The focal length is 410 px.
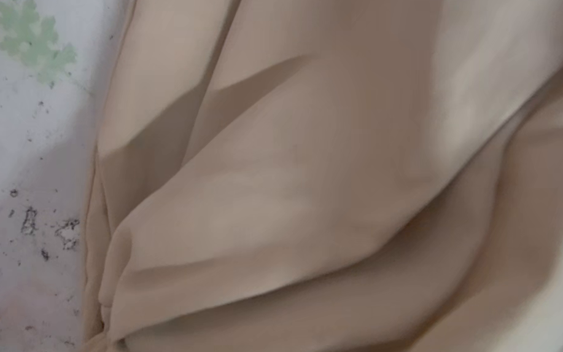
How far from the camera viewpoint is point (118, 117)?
13.2 cm

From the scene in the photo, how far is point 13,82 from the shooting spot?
138 mm

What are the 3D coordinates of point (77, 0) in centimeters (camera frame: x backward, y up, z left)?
(-14.8, 6.1, 7.7)

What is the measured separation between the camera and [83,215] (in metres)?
0.142

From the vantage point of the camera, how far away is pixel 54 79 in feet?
0.469

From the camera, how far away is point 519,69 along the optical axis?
108 millimetres

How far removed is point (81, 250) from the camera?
14.2 cm

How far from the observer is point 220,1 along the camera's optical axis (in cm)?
14.9

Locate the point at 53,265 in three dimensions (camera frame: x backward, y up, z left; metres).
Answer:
(-0.138, -0.031, 0.085)

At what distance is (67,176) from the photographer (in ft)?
0.467

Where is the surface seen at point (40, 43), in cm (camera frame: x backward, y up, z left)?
(-14.2, 4.6, 8.9)

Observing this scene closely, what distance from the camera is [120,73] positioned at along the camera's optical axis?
0.442 ft

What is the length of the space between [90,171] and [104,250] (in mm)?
32
